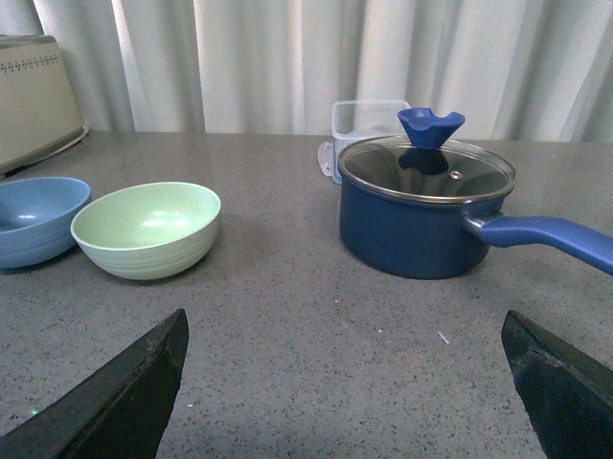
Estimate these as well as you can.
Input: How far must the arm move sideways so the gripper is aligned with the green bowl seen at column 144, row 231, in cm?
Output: 19cm left
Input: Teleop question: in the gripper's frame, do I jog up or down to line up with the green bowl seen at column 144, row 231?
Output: down
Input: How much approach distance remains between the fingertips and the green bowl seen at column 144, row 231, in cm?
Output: 29cm
